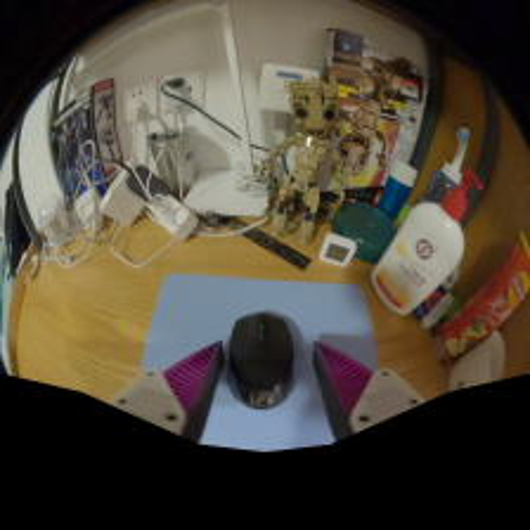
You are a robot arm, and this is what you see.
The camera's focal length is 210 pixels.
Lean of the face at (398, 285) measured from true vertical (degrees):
2
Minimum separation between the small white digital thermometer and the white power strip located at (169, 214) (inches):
7
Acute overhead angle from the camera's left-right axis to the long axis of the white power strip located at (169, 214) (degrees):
38
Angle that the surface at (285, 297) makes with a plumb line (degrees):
89
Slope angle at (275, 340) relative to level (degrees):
23
